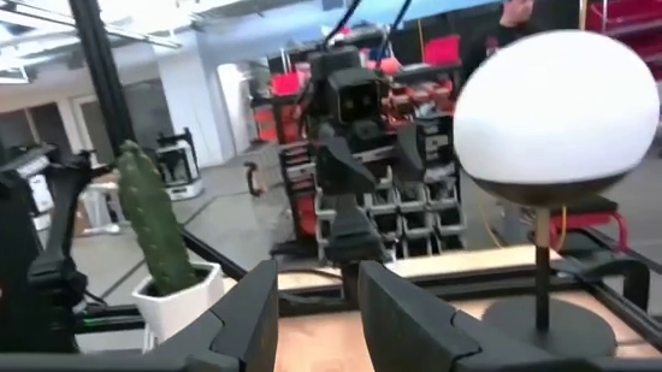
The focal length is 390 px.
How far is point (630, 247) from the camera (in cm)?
224.3
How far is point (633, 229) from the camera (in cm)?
244.6
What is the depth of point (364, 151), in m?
0.405
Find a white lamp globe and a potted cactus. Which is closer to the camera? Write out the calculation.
White lamp globe: at (556, 116), depth ≈ 39.5 cm
Potted cactus: at (178, 290), depth ≈ 61.4 cm
Compare the depths: 39.5 < 61.4
Closer to the camera: white lamp globe
